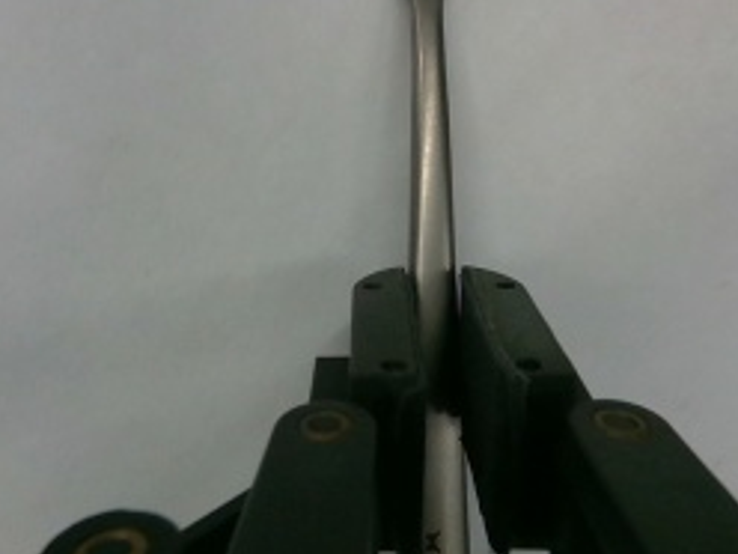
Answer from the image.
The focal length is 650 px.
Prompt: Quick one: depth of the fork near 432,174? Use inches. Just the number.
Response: 4.4

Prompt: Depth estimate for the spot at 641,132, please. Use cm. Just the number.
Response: 12.1

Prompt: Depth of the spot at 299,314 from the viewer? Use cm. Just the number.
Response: 11.6

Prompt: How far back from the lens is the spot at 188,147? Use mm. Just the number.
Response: 113

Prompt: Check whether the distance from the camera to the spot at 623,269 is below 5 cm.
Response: No

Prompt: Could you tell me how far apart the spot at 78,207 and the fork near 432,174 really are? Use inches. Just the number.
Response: 2.4

